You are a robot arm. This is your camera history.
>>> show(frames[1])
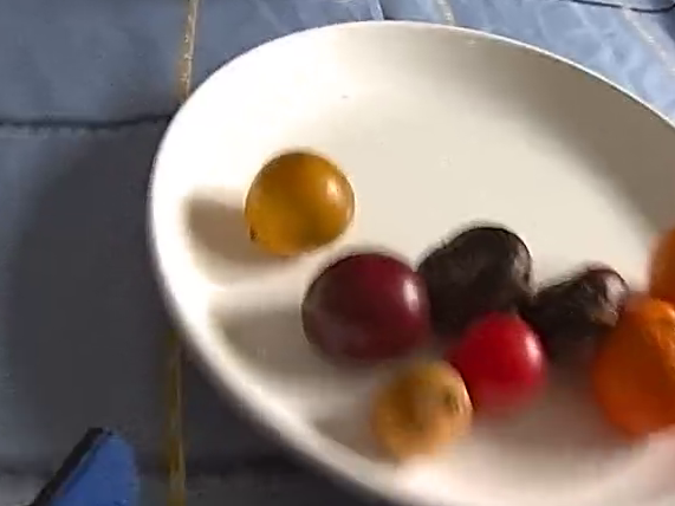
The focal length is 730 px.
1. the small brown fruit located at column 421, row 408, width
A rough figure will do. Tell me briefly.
That'd be about 29 millimetres.
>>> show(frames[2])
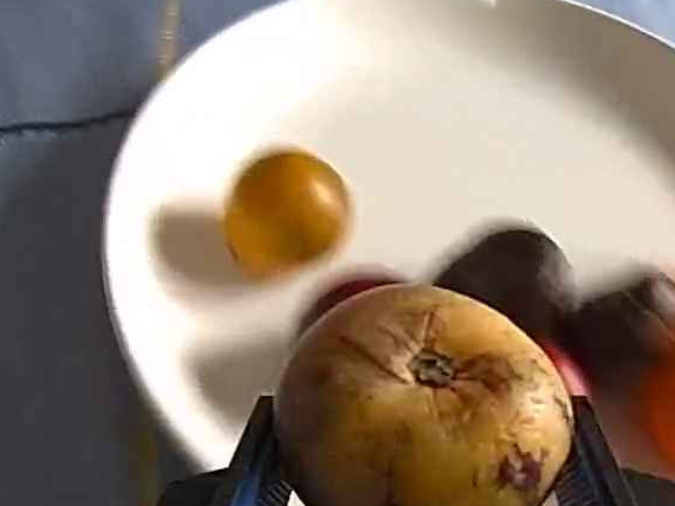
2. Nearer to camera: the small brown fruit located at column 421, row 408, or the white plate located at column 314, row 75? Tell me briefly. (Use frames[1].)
Closer: the small brown fruit
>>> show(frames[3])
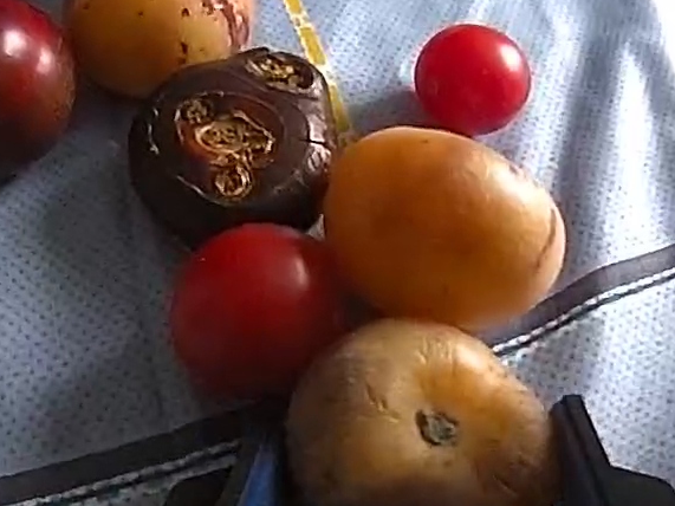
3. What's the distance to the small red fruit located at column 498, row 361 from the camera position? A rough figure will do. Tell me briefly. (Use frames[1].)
It's about 218 millimetres away.
